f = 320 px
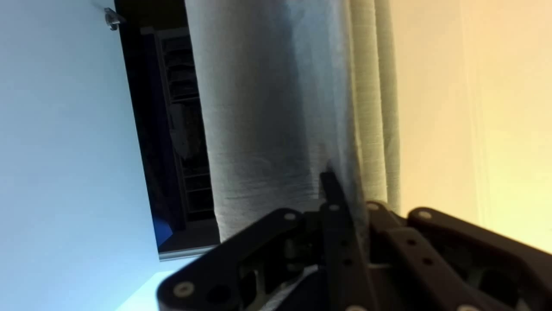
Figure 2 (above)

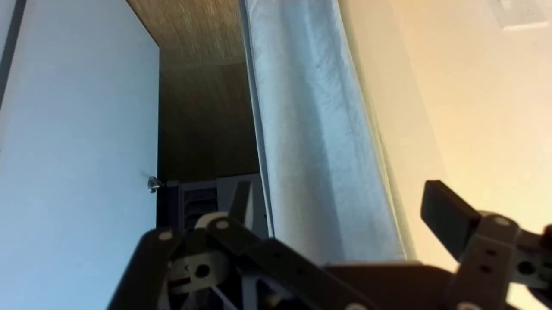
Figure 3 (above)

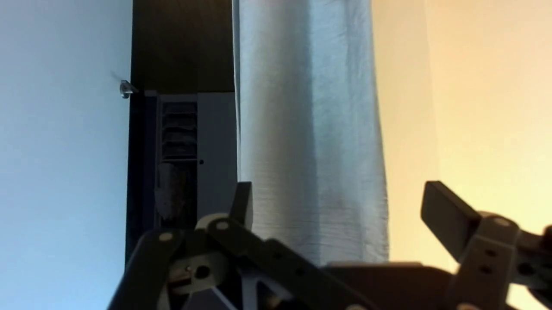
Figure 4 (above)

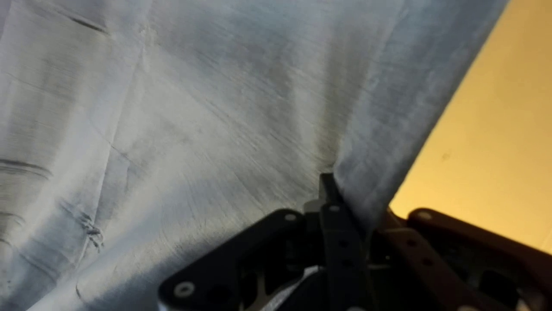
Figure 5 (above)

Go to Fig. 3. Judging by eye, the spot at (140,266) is 9 cm from the camera.
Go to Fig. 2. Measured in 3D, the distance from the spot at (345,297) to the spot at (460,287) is 3 cm.
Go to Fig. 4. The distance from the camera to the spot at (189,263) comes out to 11 cm.
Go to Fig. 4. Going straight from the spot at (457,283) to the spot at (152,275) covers 8 cm.
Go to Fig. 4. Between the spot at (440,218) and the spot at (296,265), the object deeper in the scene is the spot at (440,218).
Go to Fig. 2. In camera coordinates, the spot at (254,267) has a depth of 10 cm.
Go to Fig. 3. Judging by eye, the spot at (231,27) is 293 cm from the camera.
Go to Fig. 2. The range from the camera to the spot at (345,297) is 7 cm.
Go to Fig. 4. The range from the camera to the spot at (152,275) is 9 cm.
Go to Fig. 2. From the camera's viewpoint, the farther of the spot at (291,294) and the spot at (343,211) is the spot at (343,211).
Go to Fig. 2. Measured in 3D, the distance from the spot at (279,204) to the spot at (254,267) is 11 cm.
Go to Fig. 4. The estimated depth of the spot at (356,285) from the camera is 9 cm.
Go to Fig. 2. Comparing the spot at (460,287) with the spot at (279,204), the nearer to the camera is the spot at (460,287).
